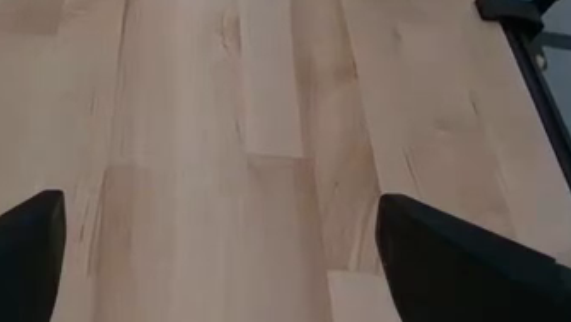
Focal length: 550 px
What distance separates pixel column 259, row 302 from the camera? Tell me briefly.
The distance between the lens and pixel column 259, row 302 is 0.325 m.
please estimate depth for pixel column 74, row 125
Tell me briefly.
The distance from the camera to pixel column 74, row 125 is 0.345 m.
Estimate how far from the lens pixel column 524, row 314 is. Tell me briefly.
Pixel column 524, row 314 is at a depth of 0.076 m.
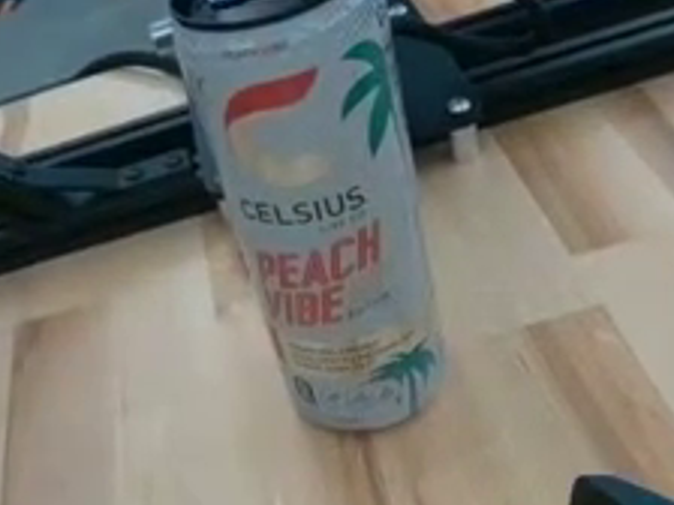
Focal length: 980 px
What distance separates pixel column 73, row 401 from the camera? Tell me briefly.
The distance between the lens and pixel column 73, row 401 is 0.379 m.
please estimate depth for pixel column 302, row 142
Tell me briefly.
The distance from the camera to pixel column 302, row 142 is 0.265 m.
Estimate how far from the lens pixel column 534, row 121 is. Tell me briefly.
Pixel column 534, row 121 is at a depth of 0.468 m.
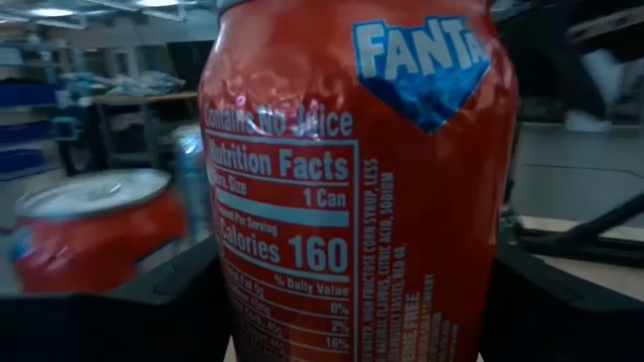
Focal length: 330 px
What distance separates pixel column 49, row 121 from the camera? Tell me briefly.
The distance between the lens and pixel column 49, row 121 is 3.514 m.
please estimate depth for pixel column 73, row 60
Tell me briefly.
The distance from the camera to pixel column 73, row 60 is 3.663 m.
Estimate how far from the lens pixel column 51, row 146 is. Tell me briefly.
Pixel column 51, row 146 is at a depth of 3.565 m.
